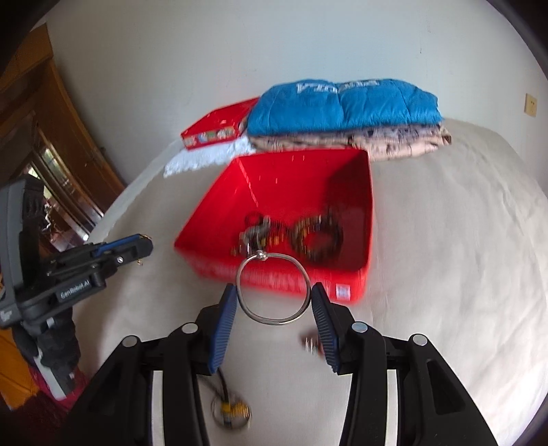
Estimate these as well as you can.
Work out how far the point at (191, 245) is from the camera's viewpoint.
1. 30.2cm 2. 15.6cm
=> 1.
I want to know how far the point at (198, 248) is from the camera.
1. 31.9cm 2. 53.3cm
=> 1.
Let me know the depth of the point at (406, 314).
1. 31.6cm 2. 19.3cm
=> 2.
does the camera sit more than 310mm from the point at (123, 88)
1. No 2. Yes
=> 2.
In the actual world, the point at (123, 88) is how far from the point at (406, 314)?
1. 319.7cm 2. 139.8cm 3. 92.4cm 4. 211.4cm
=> 2.
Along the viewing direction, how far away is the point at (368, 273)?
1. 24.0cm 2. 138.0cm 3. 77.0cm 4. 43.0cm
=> 1.
